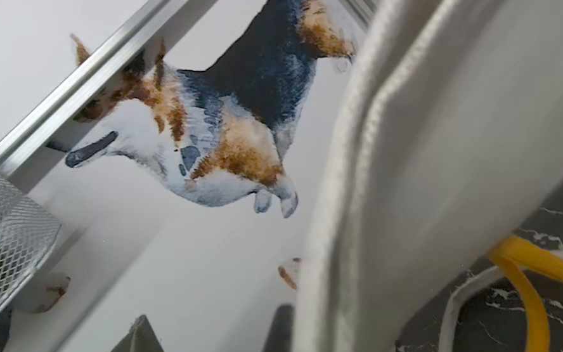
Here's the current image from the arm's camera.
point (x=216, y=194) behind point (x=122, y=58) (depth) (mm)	85
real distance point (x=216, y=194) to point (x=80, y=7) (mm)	253
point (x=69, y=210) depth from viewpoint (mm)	488
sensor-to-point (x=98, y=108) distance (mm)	484
